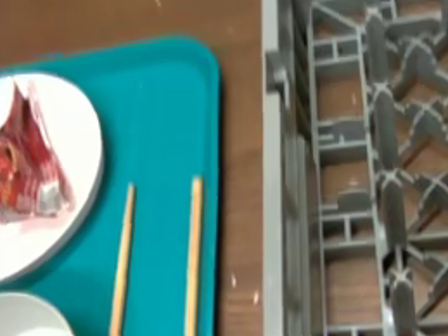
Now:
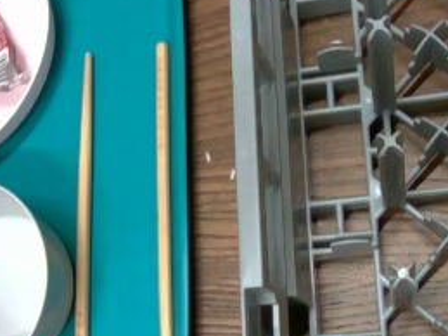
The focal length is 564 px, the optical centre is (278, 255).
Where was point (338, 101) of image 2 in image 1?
[354, 236]
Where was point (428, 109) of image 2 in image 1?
[436, 246]
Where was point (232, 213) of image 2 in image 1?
[255, 334]
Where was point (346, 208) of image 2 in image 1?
[361, 334]
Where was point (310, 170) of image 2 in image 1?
[328, 297]
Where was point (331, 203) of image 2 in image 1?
[346, 329]
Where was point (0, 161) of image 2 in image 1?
[43, 277]
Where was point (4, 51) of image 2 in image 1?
[55, 182]
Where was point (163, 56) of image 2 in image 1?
[198, 187]
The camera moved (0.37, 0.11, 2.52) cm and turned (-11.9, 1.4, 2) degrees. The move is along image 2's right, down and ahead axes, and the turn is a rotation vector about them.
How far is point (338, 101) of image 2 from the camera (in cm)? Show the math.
Match in image 1: (354, 236)
Lens distortion: small
Without the rotation = (354, 236) rotated by (11.9, -1.4, -2) degrees = (339, 114)
Shift in y = 114 - 101 = 13 px
Pixels from centre = 114 - 255 = -141 px
Depth = (focal length × move down - pixels from centre × move ahead) / shift = (564 × 0.11 - (-141) × 2.52) / 13 = (62.04 - (-355.32)) / 13 = 417.36 / 13 = 32.1 cm
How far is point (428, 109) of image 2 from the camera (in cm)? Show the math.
Match in image 1: (436, 246)
Lens distortion: small
Without the rotation = (436, 246) rotated by (11.9, -1.4, -2) degrees = (423, 122)
Shift in y = 122 - 109 = 13 px
Pixels from centre = 122 - 255 = -133 px
Depth = (focal length × move down - pixels from centre × move ahead) / shift = (564 × 0.11 - (-133) × 2.52) / 13 = (62.04 - (-335.16)) / 13 = 397.2 / 13 = 30.6 cm
